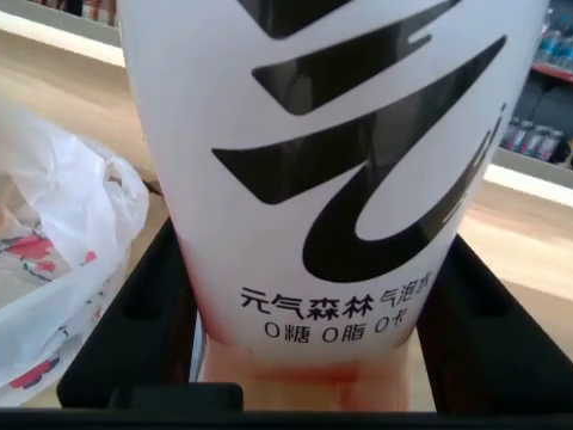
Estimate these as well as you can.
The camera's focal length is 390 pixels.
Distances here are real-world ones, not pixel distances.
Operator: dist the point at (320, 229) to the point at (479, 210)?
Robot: around 54.4 cm
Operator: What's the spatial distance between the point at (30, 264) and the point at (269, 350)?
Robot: around 35.5 cm
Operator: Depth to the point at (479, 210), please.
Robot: around 54.4 cm
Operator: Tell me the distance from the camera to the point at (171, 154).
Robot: around 6.3 cm
